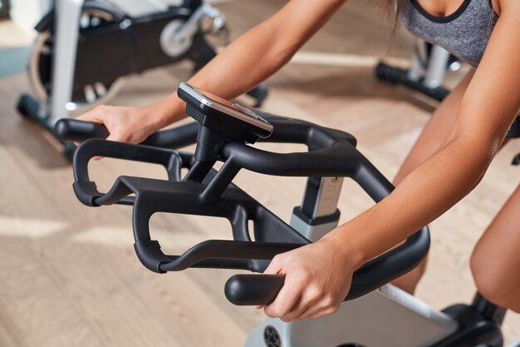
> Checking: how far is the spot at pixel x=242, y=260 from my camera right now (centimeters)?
~133 cm
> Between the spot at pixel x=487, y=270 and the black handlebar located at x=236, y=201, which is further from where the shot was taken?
the spot at pixel x=487, y=270
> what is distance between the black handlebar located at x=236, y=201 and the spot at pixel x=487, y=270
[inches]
~24 in
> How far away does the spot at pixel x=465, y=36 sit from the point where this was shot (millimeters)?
~1650 mm
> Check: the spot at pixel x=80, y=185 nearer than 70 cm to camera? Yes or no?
no
